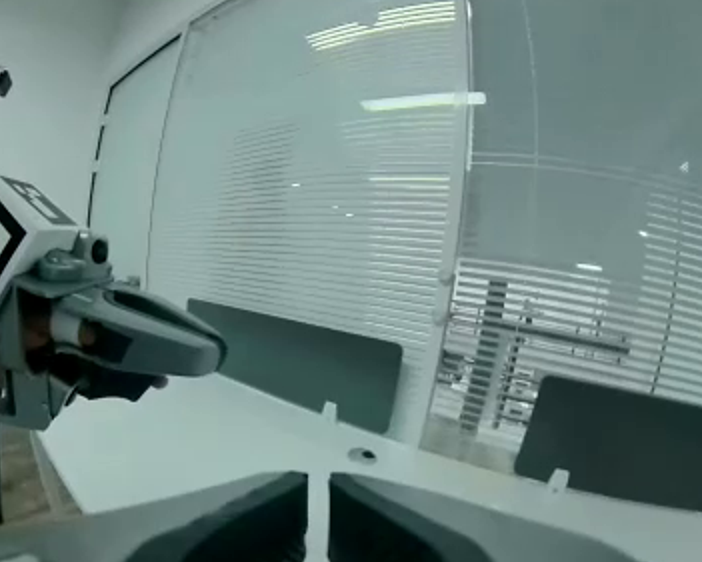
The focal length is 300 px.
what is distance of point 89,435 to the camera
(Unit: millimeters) Looks like 412 mm.
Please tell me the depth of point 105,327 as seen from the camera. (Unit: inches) Point 105,327 sits about 5.3 in away.
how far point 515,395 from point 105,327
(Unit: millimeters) 662 mm
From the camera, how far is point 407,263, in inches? Looks like 26.1 in.
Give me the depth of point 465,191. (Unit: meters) Depth: 0.632 m.
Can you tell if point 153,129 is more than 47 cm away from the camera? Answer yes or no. Yes.
